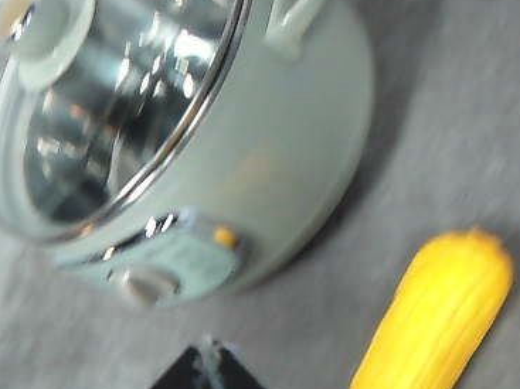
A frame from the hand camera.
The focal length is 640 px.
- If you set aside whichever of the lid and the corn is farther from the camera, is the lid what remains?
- no
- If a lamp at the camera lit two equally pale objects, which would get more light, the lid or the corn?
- the corn
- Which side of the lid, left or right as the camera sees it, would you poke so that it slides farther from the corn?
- right
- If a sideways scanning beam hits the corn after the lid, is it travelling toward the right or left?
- right
